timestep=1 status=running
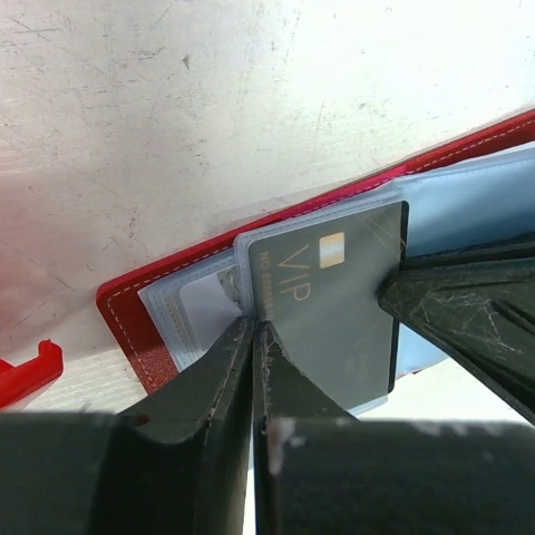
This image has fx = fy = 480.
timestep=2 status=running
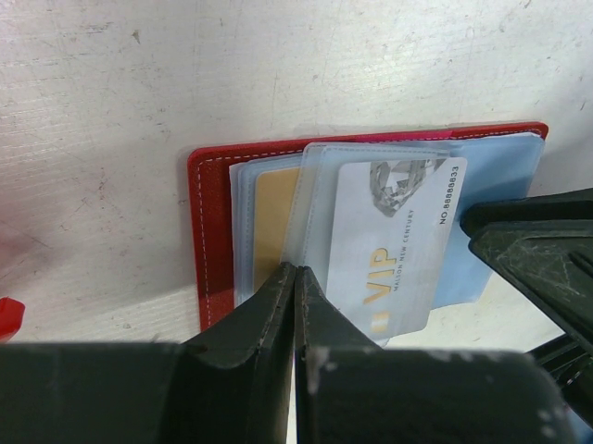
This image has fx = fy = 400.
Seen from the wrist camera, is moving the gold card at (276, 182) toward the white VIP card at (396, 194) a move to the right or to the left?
Right

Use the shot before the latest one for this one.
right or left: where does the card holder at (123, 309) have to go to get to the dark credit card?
Right

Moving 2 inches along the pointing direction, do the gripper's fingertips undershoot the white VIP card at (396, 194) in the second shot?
No

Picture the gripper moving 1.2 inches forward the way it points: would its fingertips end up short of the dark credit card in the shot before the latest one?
No

